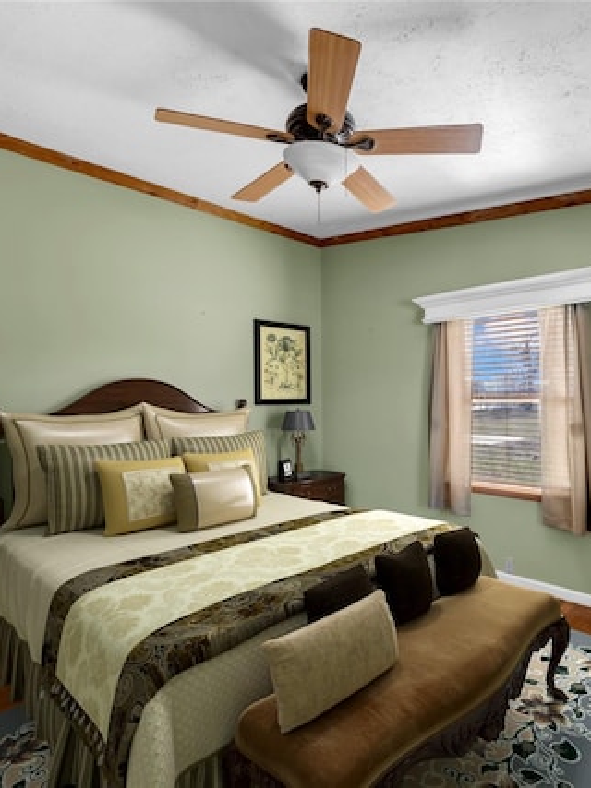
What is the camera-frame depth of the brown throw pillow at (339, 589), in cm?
189.4
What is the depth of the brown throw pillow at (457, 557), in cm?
239.6
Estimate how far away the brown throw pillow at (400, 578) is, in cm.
210.9
